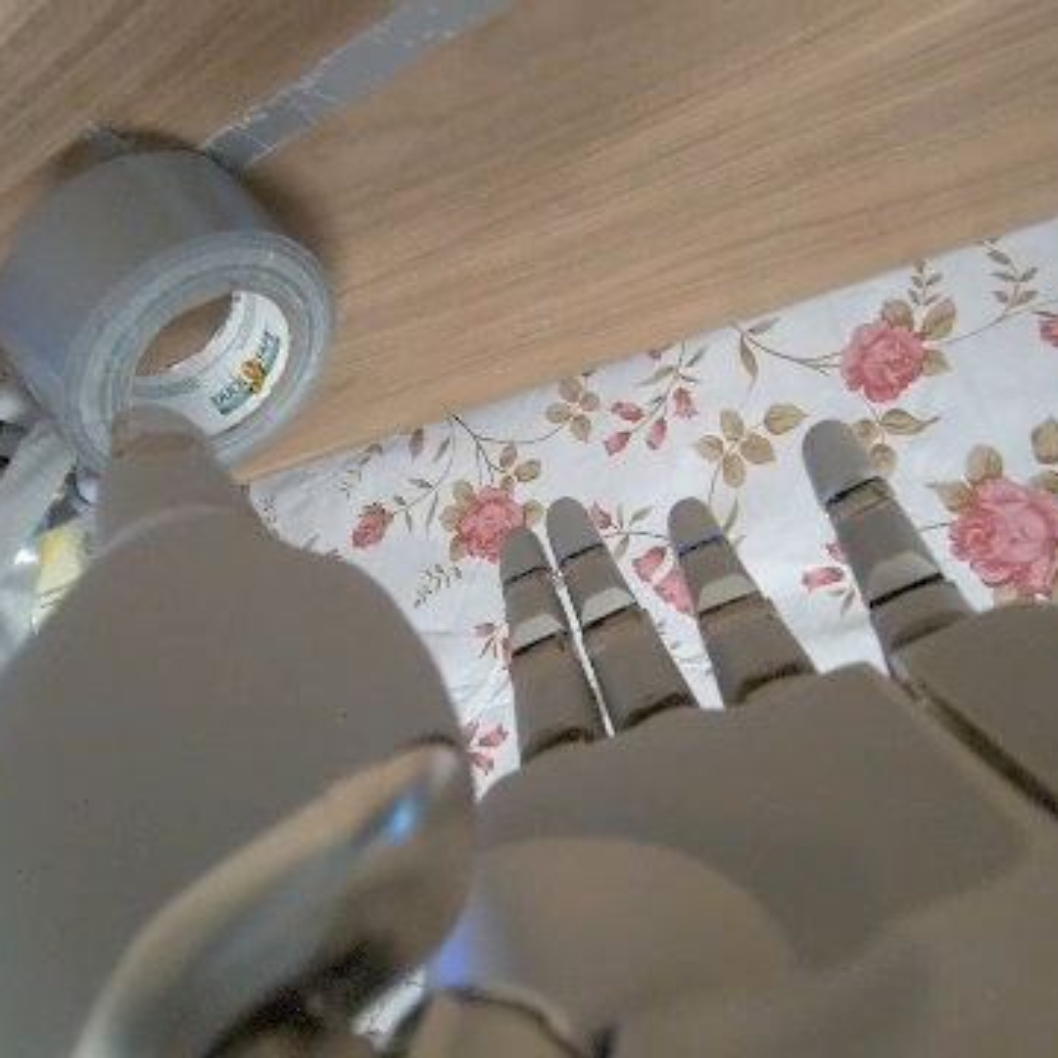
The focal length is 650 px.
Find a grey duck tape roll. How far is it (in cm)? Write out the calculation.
Position in the image: (154, 239)
Edge pixels: (59, 418), (262, 214)
Size in pixels = sqrt((262 - 59)**2 + (418 - 214)**2) = 288 px
Physical size ~ 11.2 cm
Depth = focal length * physical size / size in pixels = 650 * 11.2 / 288 = 25.3 cm
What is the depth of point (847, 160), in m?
0.32
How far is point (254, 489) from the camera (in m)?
0.66
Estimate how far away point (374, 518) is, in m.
0.58
